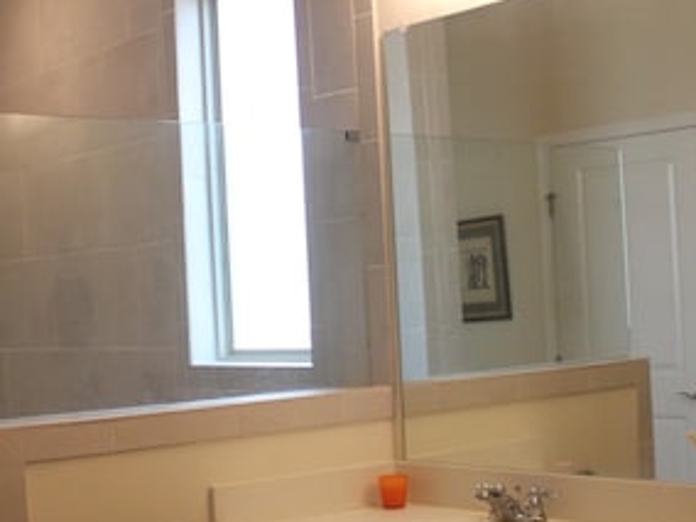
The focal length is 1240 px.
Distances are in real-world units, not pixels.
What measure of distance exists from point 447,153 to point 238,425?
0.80 meters

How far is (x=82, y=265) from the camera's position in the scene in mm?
2913

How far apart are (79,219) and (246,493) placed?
29.9 inches

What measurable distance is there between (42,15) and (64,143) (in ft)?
5.53

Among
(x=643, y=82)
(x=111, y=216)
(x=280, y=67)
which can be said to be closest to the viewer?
(x=643, y=82)

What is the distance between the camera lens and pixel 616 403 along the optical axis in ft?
8.34

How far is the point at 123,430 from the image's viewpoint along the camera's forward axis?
2517 mm

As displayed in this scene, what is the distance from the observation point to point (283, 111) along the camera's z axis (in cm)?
349

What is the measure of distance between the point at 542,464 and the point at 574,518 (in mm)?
146

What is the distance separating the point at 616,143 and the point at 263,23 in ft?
4.56

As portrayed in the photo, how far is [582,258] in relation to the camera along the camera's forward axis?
8.58 feet

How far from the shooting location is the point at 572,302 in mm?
2639

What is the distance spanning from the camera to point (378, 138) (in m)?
3.04

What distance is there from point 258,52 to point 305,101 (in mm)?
414

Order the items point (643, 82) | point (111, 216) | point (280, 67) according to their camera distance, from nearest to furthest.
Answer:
point (643, 82) < point (111, 216) < point (280, 67)

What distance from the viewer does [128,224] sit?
2973mm

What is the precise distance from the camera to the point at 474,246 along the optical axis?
2.87 meters

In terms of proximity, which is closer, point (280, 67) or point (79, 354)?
point (79, 354)

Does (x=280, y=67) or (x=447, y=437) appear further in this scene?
(x=280, y=67)

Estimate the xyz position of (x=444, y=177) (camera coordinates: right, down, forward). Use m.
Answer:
(0.23, -0.20, 2.93)

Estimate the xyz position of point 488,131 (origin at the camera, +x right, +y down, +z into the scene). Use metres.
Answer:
(0.32, -0.29, 2.83)

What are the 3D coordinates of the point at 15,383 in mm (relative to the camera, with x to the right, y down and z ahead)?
(-705, 261, 2610)

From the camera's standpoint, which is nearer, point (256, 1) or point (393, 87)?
point (393, 87)
